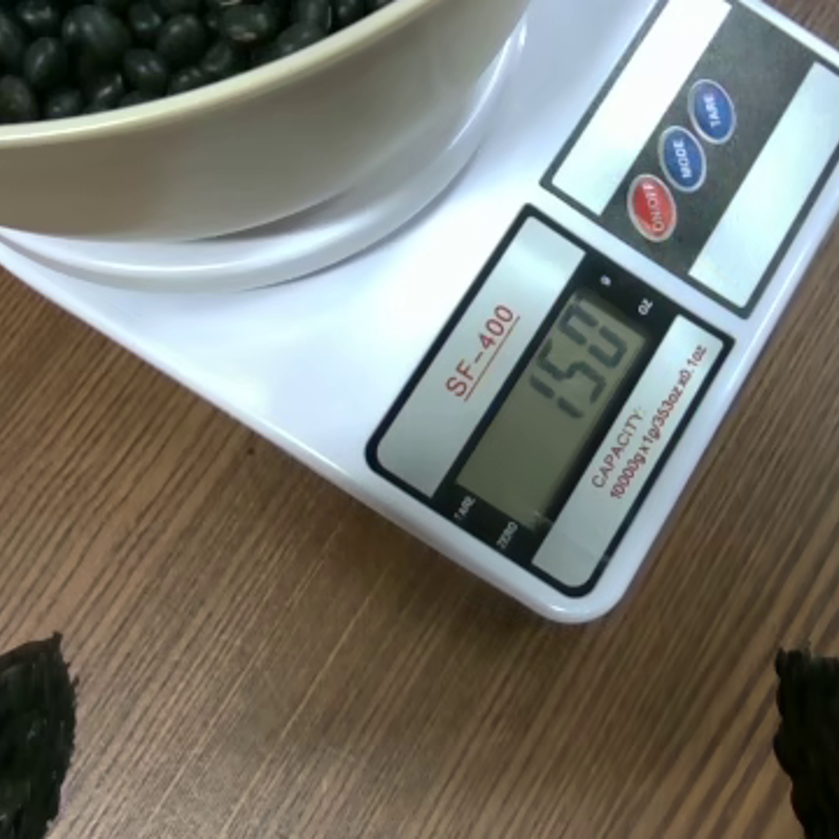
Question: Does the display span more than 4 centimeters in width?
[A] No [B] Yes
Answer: A

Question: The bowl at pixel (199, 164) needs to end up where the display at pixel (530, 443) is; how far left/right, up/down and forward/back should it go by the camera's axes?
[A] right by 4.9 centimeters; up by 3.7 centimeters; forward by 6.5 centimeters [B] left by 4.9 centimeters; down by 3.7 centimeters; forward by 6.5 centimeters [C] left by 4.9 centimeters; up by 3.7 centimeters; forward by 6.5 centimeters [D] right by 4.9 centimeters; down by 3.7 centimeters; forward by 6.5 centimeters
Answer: D

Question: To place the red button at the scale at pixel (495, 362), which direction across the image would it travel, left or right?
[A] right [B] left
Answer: B

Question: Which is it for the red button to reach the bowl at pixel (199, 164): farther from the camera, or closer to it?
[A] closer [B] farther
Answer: A

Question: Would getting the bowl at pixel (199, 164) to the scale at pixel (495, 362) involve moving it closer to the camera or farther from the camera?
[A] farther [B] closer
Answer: A

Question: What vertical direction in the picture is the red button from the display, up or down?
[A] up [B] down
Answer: A

